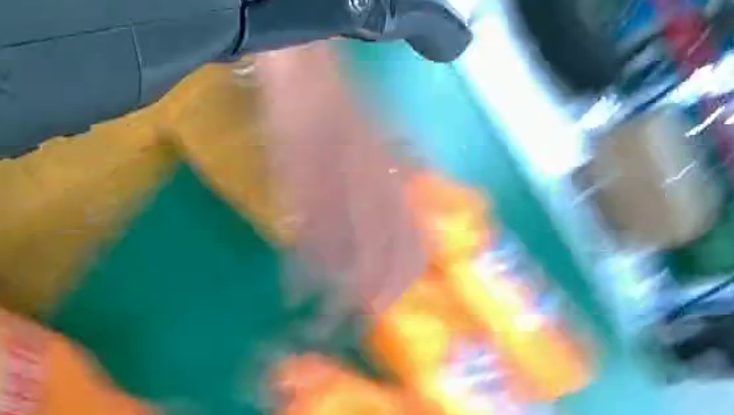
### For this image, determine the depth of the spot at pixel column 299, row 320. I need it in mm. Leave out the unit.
417

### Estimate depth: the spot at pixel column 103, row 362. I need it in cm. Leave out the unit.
29.3

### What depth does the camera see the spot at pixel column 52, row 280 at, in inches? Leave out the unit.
11.1

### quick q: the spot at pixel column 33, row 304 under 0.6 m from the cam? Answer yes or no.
Yes

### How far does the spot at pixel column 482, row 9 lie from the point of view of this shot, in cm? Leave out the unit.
99.3

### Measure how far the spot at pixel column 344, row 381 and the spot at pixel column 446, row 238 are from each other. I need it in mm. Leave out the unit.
203

